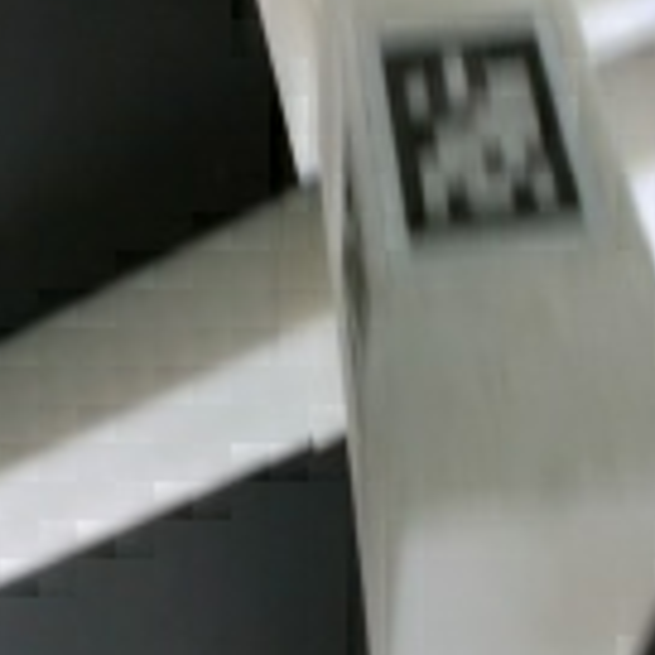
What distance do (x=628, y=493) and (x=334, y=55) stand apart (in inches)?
2.11

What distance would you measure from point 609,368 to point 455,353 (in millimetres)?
15

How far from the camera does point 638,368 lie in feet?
0.248

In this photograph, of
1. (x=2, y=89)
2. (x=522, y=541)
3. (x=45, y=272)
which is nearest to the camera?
(x=522, y=541)

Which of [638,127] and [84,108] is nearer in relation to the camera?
[638,127]

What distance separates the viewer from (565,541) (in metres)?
0.073

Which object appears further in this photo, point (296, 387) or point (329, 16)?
point (296, 387)

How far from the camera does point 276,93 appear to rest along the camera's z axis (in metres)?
0.178

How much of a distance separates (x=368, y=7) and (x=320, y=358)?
78 mm

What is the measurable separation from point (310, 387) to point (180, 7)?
0.055 m

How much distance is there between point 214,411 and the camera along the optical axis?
6.92 inches

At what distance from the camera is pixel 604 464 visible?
0.071 m

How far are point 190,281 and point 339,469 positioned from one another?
2.51 inches

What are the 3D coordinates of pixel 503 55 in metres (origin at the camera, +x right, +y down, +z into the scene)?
(0.022, -0.019, 0.094)

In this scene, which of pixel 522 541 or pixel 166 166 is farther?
pixel 166 166

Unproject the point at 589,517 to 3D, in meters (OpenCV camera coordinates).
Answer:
(0.025, 0.010, 0.072)

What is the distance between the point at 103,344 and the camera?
7.53 inches

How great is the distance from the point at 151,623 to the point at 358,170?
7.71 inches

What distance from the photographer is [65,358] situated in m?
0.195

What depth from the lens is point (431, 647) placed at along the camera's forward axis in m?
0.081

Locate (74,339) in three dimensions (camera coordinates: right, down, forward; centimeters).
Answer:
(-6.4, 0.2, 19.7)

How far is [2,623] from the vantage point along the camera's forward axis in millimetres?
260

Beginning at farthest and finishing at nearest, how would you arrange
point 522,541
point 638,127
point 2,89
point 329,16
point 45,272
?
point 45,272 → point 2,89 → point 638,127 → point 329,16 → point 522,541
